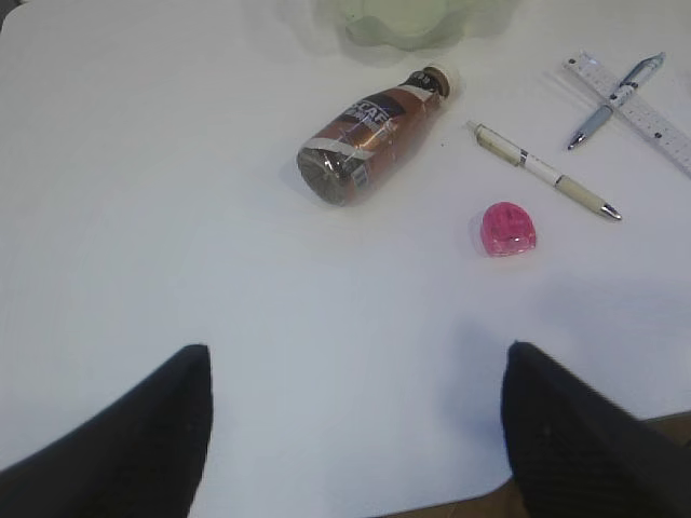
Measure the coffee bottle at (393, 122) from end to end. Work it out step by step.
True size ≈ 15.6 cm
Opposite edges: (310, 188), (449, 79)
Size in pixels = sqrt((449 - 310)^2 + (188 - 79)^2) = 177 px
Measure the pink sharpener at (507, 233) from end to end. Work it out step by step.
True size ≈ 4.3 cm
Opposite edges: (502, 201), (511, 255)
Size in pixels = sqrt((511 - 502)^2 + (255 - 201)^2) = 55 px
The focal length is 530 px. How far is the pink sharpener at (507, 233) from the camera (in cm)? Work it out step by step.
Depth = focal length * true size / size in pixels = 530 * 4.3 / 55 = 41.4 cm
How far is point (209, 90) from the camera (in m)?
0.532
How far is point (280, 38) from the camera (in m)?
0.561
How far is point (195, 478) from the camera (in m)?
0.110
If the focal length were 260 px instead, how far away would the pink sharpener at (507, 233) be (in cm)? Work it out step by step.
Depth = focal length * true size / size in pixels = 260 * 4.3 / 55 = 20.3 cm
